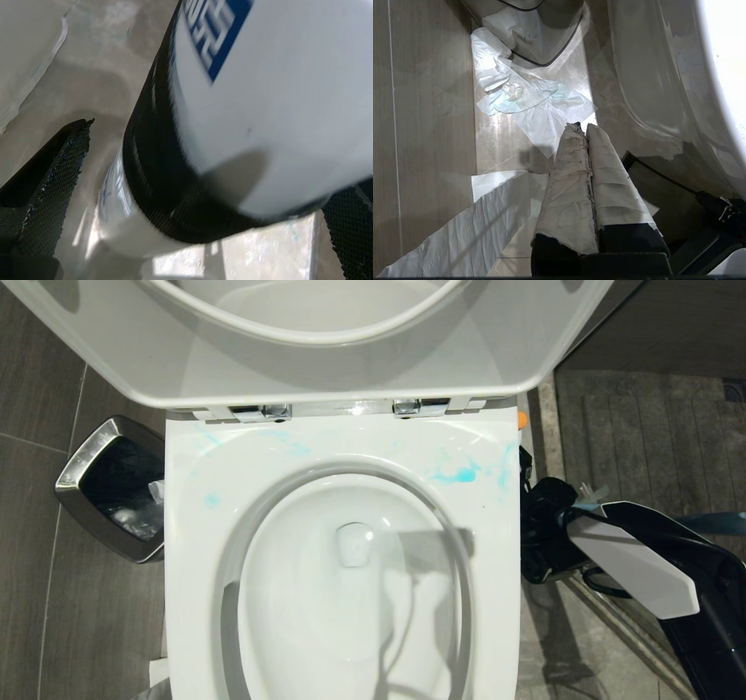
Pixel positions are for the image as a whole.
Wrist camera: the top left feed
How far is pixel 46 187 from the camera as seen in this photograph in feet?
0.259

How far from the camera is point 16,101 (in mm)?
261

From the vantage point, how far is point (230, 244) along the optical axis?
0.273m

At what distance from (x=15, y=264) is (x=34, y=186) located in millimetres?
27

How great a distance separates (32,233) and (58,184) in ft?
0.064

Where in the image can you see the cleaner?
(281, 110)

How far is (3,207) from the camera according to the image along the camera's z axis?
72 mm

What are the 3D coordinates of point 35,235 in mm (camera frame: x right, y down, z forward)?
(-41, 26, 73)

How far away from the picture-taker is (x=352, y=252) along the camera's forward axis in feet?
0.284

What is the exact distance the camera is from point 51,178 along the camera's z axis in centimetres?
8.3

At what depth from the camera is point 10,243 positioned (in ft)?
0.206

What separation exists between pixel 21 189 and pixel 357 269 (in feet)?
0.331

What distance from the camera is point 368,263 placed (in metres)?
0.080

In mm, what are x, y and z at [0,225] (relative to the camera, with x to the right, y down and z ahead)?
(-46, 21, 66)
